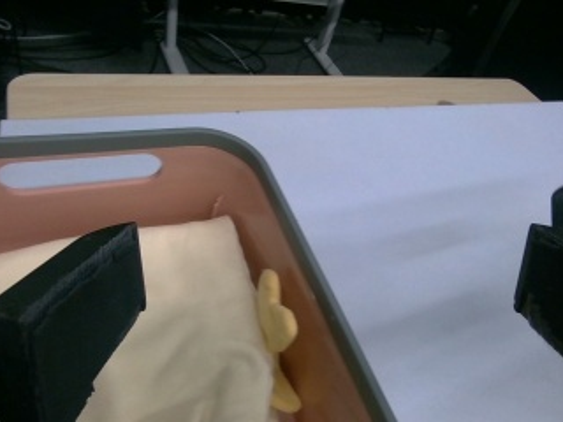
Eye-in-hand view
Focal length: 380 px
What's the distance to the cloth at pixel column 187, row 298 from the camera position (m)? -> 0.223 m
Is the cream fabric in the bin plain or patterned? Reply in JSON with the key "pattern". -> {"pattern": "plain"}
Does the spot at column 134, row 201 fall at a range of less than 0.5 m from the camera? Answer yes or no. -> yes
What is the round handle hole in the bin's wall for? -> It's a long slot, not round; probably for carrying.
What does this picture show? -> A bin with a grey rim holds a cream cloth and a yellow object, on a table with a white covering, with dark gripper fingers at the sides of the view.
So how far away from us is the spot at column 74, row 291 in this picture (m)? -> 0.064 m
